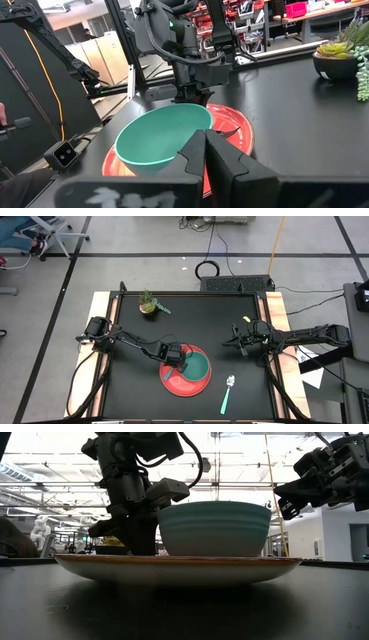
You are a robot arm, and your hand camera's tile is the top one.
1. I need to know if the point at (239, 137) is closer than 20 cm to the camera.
no
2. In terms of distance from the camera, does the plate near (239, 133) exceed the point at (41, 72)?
no
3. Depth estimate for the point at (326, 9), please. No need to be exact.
179 cm
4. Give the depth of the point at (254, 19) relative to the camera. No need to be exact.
197 cm
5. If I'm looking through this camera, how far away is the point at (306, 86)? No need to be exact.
43 cm
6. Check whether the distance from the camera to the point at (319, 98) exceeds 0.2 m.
yes
